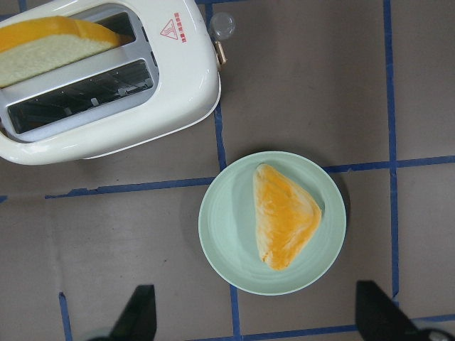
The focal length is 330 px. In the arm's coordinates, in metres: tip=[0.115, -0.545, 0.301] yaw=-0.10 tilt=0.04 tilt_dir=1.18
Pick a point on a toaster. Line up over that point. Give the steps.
Toaster: pixel (155, 77)
Spot straight below the gripper: (236, 201)
Gap right in the picture ~ -0.074 m
Gap up in the picture ~ 0.134 m
Picture right, in the arm's axes = (cos(yaw), sin(yaw)) = (cos(-0.10), sin(-0.10)) = (0.995, -0.100)
Picture up, in the arm's axes = (-sin(yaw), cos(yaw)) = (0.100, 0.995)
Move = gap right * picture right + gap up * picture up = -0.074 * (0.995, -0.100) + 0.134 * (0.100, 0.995) = (-0.060, 0.141) m
Goal = tip + move = (0.115, -0.545) + (-0.060, 0.141) = (0.055, -0.404) m
Distance to move = sqrt((-0.060)**2 + 0.141**2) = 0.153 m
Already lined up (within 0.02 m)? 0.153 >= 0.02, so no
